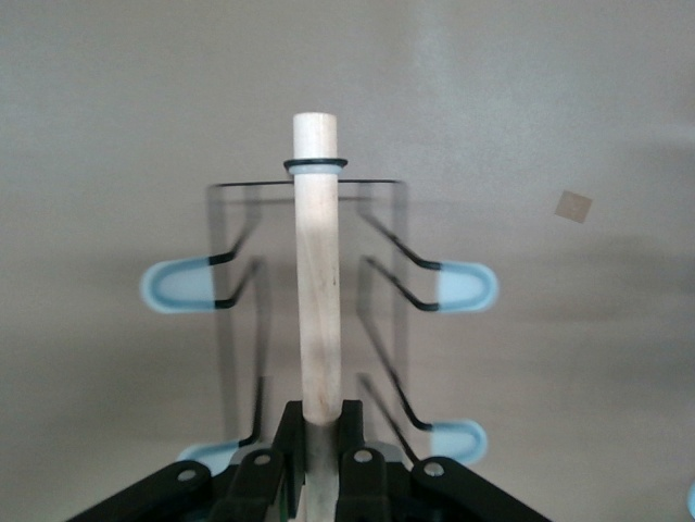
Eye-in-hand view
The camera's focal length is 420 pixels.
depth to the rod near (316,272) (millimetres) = 133
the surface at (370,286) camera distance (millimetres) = 396
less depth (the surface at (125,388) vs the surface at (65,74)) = surface at (65,74)
